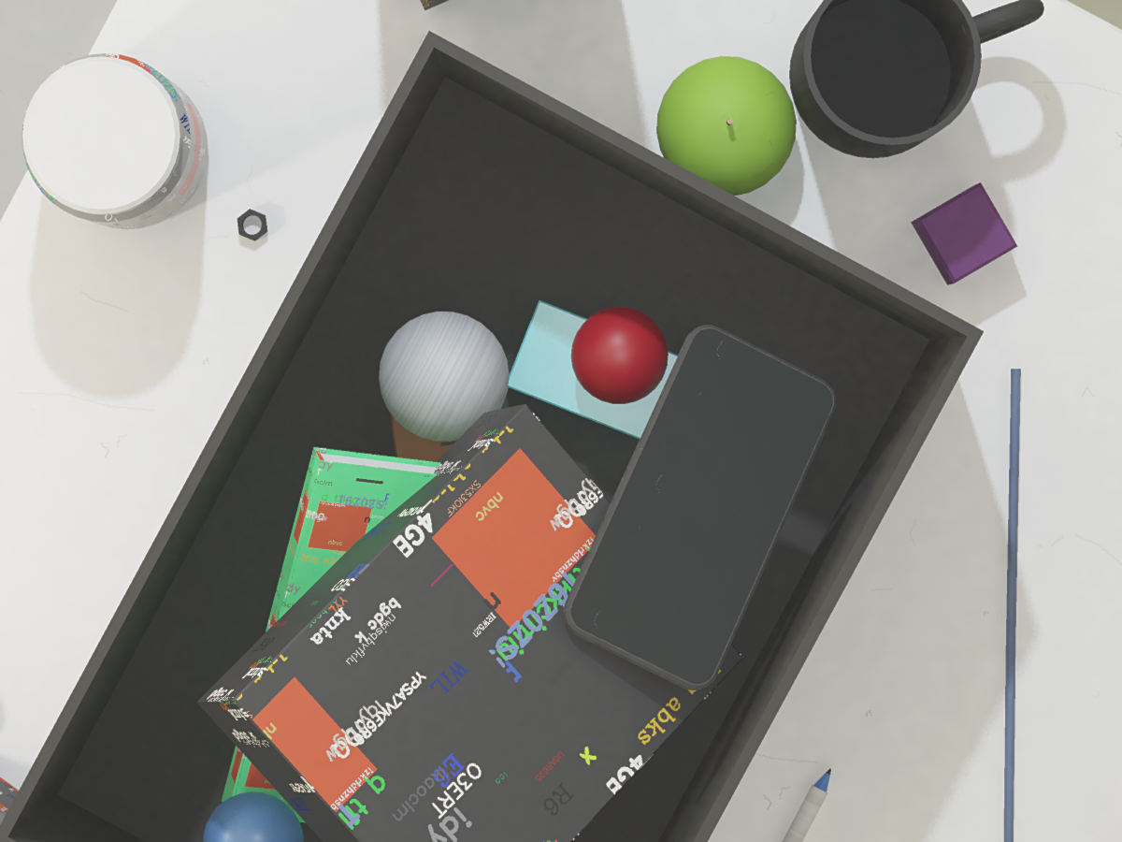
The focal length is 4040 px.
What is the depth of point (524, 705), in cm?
167.2
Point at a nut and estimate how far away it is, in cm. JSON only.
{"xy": [242, 219], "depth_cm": 182.6}
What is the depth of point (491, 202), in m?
1.83
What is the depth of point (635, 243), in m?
1.83
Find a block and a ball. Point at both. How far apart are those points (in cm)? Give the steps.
Block: pixel (964, 234), depth: about 180.0 cm
Ball: pixel (619, 355), depth: about 175.6 cm
Gap in the image plane: about 16.4 cm
Depth gap = 180.0 - 175.6 = 4.4 cm
Straight-line distance = sqrt(gap in the image plane^2 + depth gap^2) = sqrt(16.4^2 + 4.4^2) = 17.0 cm
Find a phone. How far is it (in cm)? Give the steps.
Location: (699, 508)
Edge pixels: (630, 661), (771, 353)
Apparent span = sqrt((771 - 630)^2 + (661 - 353)^2) = 339 px
Actual span: about 14.6 cm
Depth = focal length * actual span / apparent span = 4040 * 14.6 / 339 = 174.0 cm
